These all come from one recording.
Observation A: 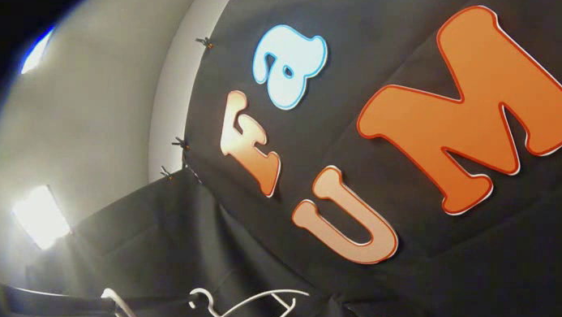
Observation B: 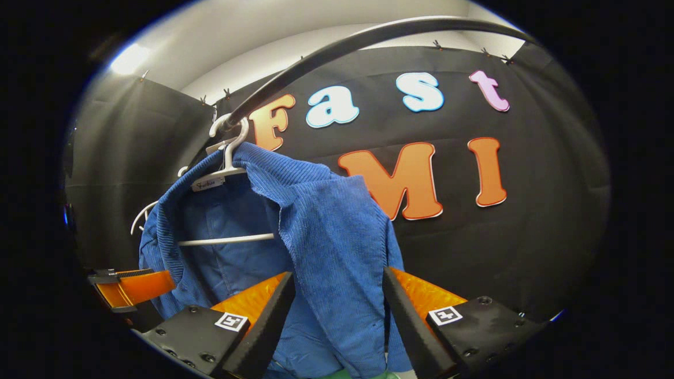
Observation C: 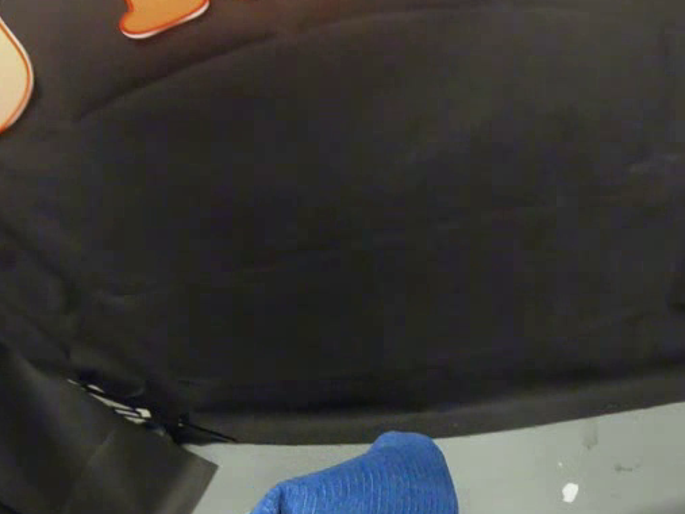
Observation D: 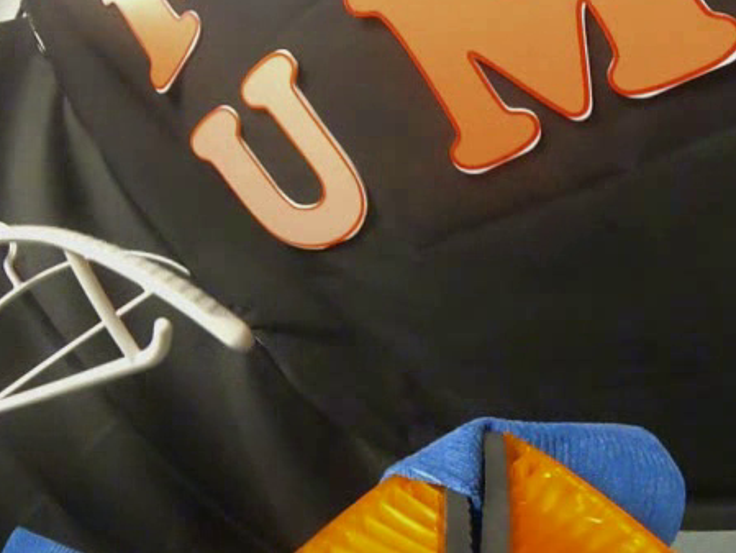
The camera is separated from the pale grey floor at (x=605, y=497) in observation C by 0.829 metres.
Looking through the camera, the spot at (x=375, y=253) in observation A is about 0.622 metres away.
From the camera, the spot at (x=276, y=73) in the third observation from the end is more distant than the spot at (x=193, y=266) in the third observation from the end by 0.620 metres.
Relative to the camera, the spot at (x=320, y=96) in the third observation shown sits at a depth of 0.560 metres.
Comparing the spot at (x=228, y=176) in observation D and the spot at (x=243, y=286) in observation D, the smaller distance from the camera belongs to the spot at (x=228, y=176) in observation D.
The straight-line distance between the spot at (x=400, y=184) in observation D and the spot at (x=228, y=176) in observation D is 0.322 metres.
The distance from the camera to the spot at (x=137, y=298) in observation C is 0.763 metres.
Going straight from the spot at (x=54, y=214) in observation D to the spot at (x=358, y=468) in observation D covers 0.881 metres.
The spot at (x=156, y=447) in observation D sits 1.086 metres from the camera.
